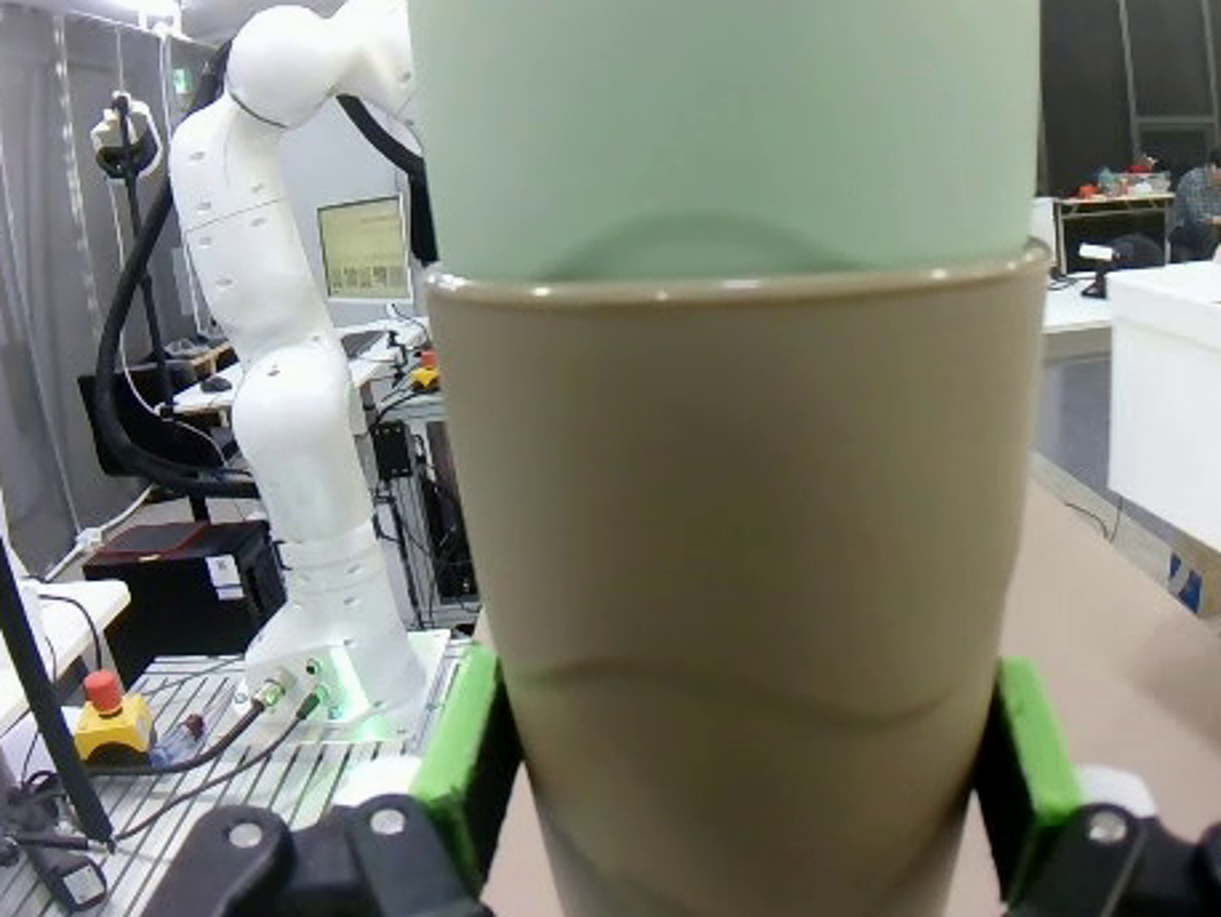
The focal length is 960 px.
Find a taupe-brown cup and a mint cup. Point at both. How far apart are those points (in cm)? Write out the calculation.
Taupe-brown cup: at (742, 491), depth ≈ 8.8 cm
Mint cup: at (729, 17), depth ≈ 7.8 cm
Difference across the image ≈ 4.1 cm
Depth difference = 8.8 − 7.8 = 1.0 cm
Straight-line distance = √(difference across the image² + depth difference²) = √(4.1² + 1.0²) = 4.2 cm
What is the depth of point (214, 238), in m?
0.81
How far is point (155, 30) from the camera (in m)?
4.46
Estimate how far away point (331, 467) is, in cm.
88.9
